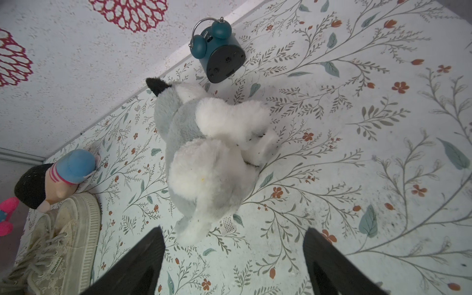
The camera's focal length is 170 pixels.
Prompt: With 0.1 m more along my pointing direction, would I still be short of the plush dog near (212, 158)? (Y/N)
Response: N

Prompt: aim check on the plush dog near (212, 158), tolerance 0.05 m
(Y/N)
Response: Y

